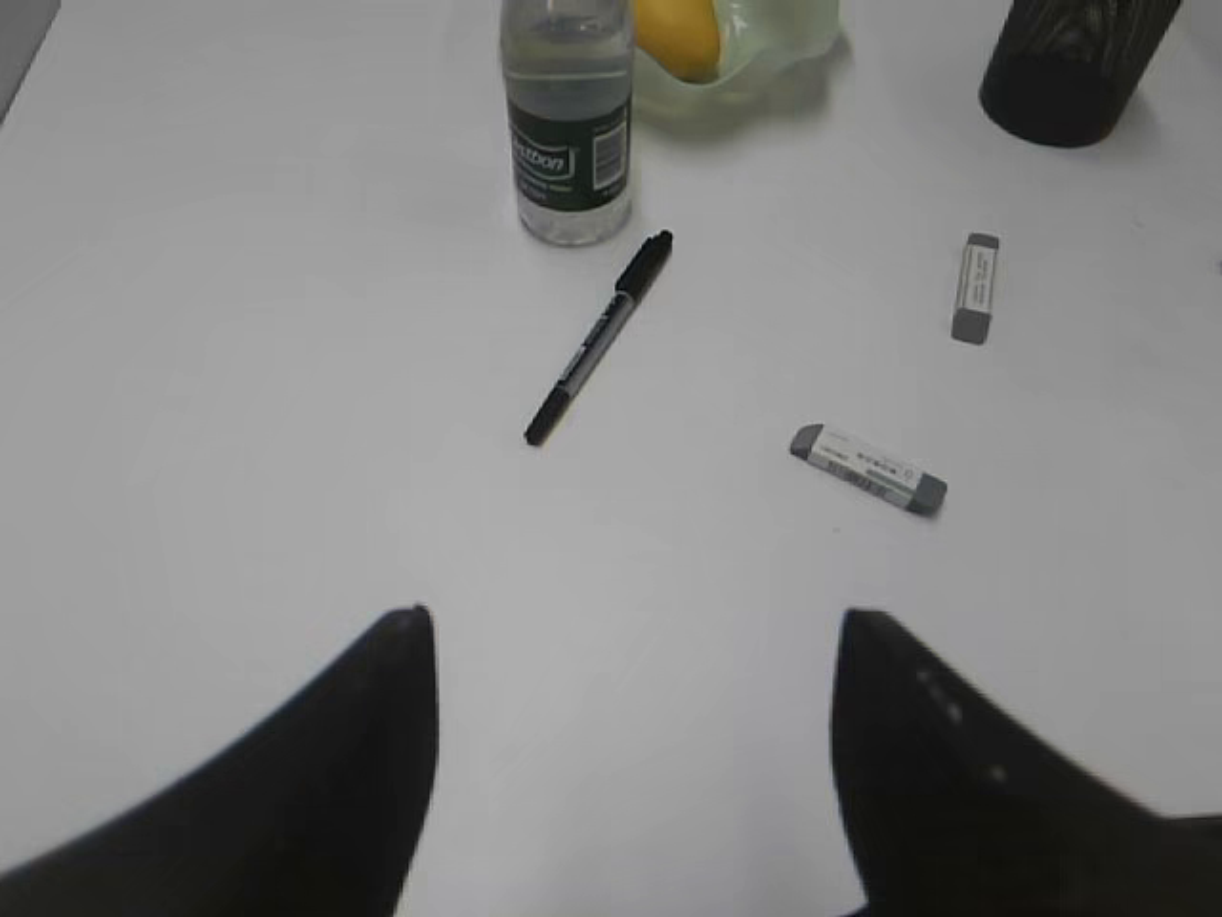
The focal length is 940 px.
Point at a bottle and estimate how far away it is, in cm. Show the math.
Pixel: (566, 48)
Opposite edges: (510, 122), (629, 122)
Apparent size = 629 - 510 = 119 px
Physical size ≈ 5.3 cm
Depth = focal length × physical size / apparent size = 940 × 5.3 / 119 = 41.9 cm
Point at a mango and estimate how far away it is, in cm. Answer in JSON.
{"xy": [676, 29], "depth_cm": 51.4}
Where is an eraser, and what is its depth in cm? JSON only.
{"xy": [974, 306], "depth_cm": 44.5}
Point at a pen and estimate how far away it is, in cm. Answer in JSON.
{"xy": [638, 276], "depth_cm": 45.5}
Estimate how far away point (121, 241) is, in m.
0.475
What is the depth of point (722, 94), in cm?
51.8
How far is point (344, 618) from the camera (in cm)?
36.0
